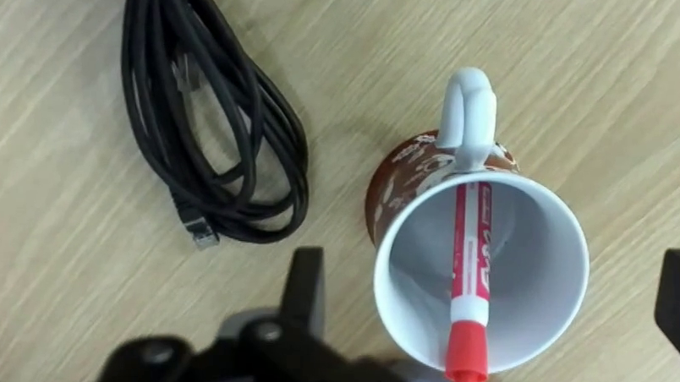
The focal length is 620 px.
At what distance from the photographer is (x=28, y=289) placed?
35.7 cm

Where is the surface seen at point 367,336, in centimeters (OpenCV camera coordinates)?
(1.7, 8.7, 36.8)

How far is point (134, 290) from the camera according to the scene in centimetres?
35.8

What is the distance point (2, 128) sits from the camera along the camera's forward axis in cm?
33.0

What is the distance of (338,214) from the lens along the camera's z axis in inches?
13.61

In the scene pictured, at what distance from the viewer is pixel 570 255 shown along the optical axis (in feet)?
0.869

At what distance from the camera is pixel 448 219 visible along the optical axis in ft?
1.100

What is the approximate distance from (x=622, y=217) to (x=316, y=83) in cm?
19.1

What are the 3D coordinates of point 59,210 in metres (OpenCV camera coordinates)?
(-0.151, 0.010, 0.344)

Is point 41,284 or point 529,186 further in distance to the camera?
point 41,284

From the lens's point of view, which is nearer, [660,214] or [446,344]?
[446,344]

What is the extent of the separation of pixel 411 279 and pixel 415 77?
0.106m

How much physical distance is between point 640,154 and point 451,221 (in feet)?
0.371

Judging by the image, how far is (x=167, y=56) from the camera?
0.289 m

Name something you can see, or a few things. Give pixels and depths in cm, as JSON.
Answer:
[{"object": "round dark-red mug", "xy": [534, 266], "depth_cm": 29.5}, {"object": "slim red-and-white pen", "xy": [471, 259], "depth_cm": 27.4}]

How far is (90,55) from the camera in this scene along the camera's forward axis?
1.048 feet

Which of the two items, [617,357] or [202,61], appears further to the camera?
[617,357]

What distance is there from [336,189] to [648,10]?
188 millimetres
